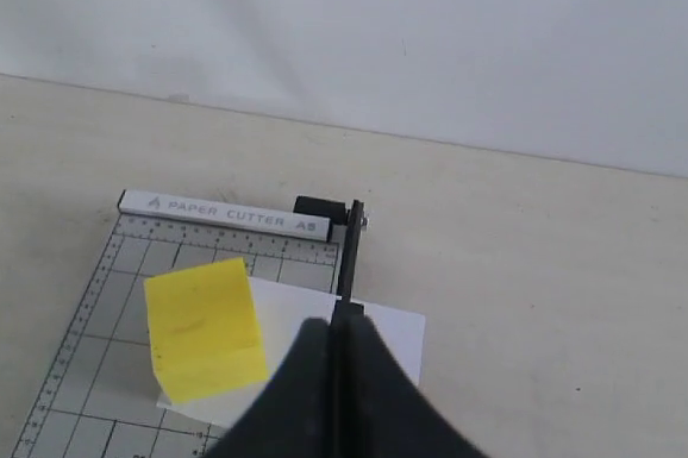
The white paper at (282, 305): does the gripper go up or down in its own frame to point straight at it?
down
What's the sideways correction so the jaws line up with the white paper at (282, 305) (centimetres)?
left: 3.7
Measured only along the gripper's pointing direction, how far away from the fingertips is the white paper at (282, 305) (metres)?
0.261
